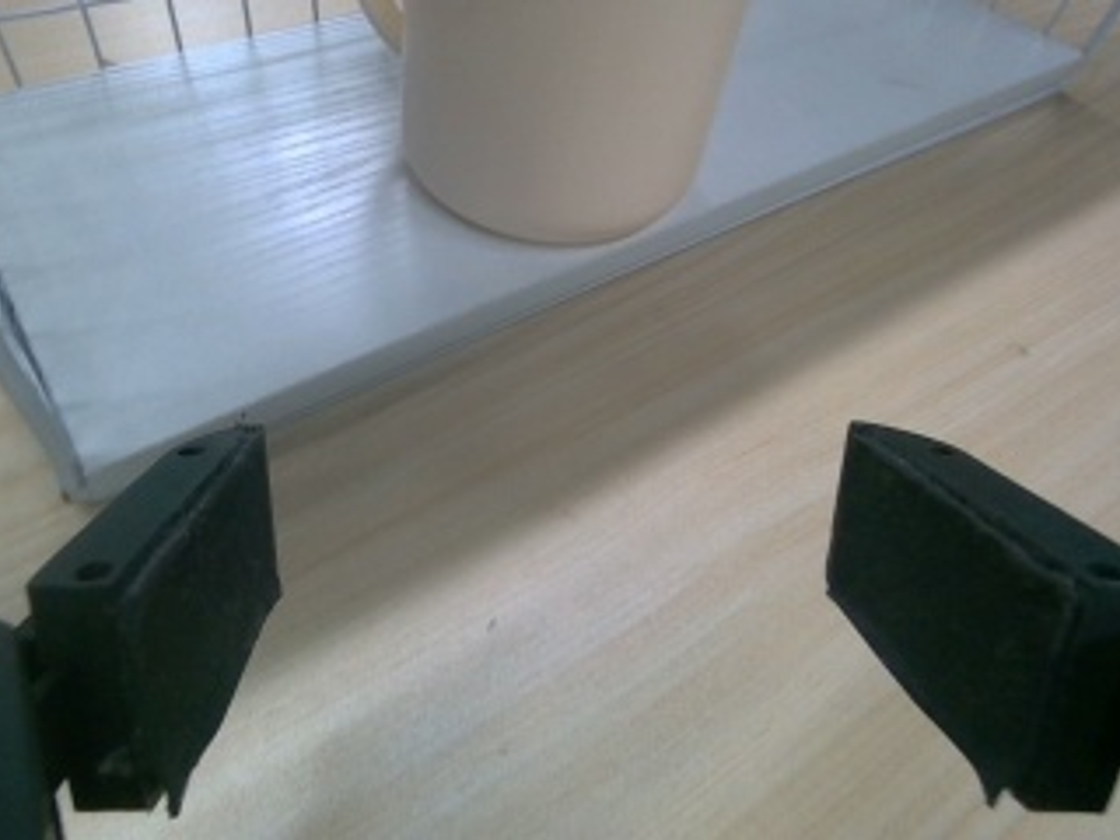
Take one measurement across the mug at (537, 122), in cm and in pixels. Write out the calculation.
Real size ≈ 8.0 cm
Endpoints: (404, 122), (712, 122)
Size in the image = 712 − 404 = 308 px
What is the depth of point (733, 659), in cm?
15.4
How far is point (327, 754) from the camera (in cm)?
13.7
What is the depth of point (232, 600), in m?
0.087
